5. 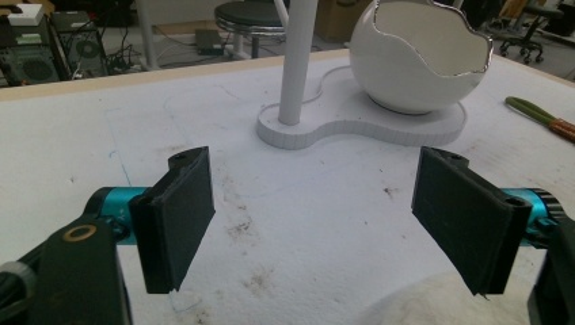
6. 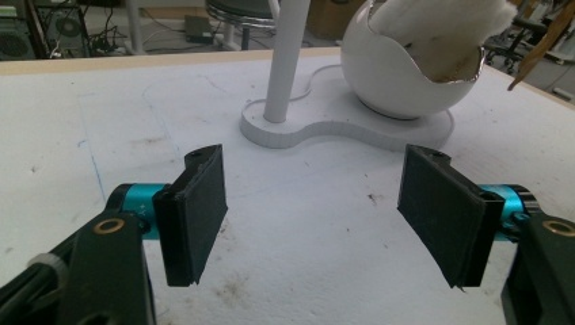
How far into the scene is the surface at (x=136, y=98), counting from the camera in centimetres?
27.2 centimetres

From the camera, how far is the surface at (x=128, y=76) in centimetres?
30.0 centimetres

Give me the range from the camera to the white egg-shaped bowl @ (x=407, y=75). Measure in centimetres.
25.2 centimetres

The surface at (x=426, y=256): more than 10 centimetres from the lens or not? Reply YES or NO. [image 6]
YES

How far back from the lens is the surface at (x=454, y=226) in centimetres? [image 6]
7.9 centimetres

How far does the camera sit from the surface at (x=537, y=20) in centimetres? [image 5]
316.5 centimetres

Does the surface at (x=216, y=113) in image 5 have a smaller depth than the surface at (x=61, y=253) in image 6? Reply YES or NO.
NO

